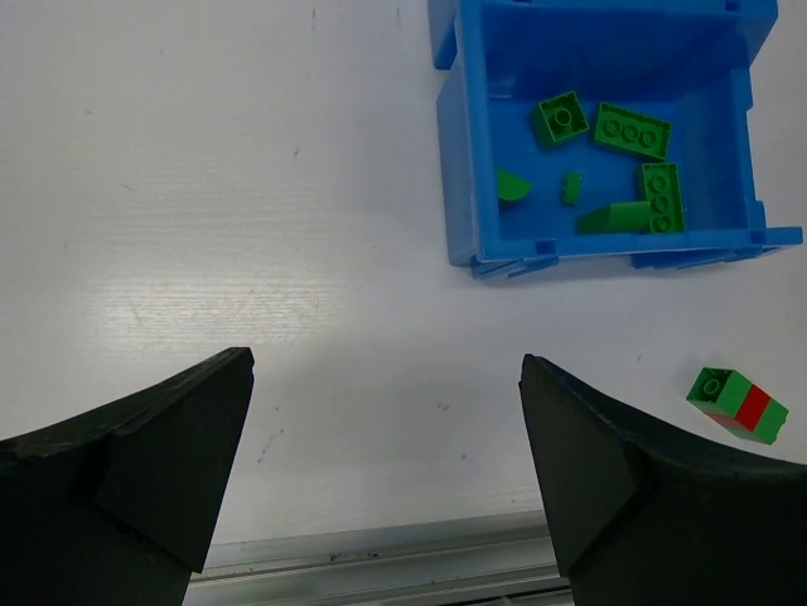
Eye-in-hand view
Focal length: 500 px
Q1. Always grabbing the leftmost remaining item in view, which of the small green brick at (719, 392) or the tiny green brick at (573, 182) gets picked second?
A1. The small green brick

Q2. In Hebrew reading order, which of the tiny green brick at (573, 182) or the small green brick at (719, 392) would be read last?
A2. The tiny green brick

Q3. What sign is the blue bin at (673, 62)'s horizontal offset from centre if leftward counts as positive, negative or positive?
A3. Negative

Q4. Sorting by position in the frame with the lowest in the image listed first, which of the small green brick at (719, 392) or the tiny green brick at (573, 182) comes first?
A4. The small green brick

Q5. If I push the blue bin at (673, 62) from its right side, will it move toward the centre or away from the centre of the photo?
A5. Toward the centre

